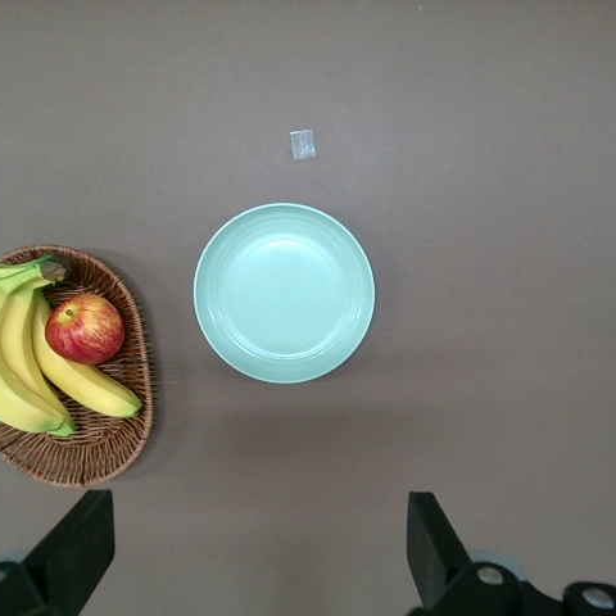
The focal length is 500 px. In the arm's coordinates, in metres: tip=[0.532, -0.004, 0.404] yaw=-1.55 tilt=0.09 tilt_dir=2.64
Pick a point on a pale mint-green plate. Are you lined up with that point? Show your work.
Pale mint-green plate: at (284, 293)
Going straight down, the gripper lands at: (301, 308)
Gap right in the picture ≈ -0.020 m
Gap up in the picture ≈ 0.017 m
Picture right, in the arm's axes = (cos(yaw), sin(yaw)) = (cos(-1.55), sin(-1.55)) = (0.021, -1.000)
Picture up, in the arm's axes = (-sin(yaw), cos(yaw)) = (1.000, 0.021)
Move = gap right · picture right + gap up · picture up = -0.020 · (0.021, -1.000) + 0.017 · (1.000, 0.021) = (0.017, 0.020) m
Target = tip + move = (0.532, -0.004) + (0.017, 0.020) = (0.549, 0.016) m
Distance to move = √(0.017² + 0.020²) = 0.026 m
Lined up (within 0.02 m)? 0.026 ≥ 0.02, so no
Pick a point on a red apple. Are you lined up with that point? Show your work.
Red apple: at (86, 327)
Going straight down, the gripper lands at: (301, 308)
Gap right in the picture ≈ -0.224 m
Gap up in the picture ≈ -0.008 m
Picture right, in the arm's axes = (cos(yaw), sin(yaw)) = (cos(-1.55), sin(-1.55)) = (0.021, -1.000)
Picture up, in the arm's axes = (-sin(yaw), cos(yaw)) = (1.000, 0.021)
Move = gap right · picture right + gap up · picture up = -0.224 · (0.021, -1.000) + (-0.008) · (1.000, 0.021) = (-0.013, 0.224) m
Target = tip + move = (0.532, -0.004) + (-0.013, 0.224) = (0.519, 0.220) m
Distance to move = √((-0.013)² + 0.224²) = 0.224 m
Lined up (within 0.02 m)? 0.224 ≥ 0.02, so no
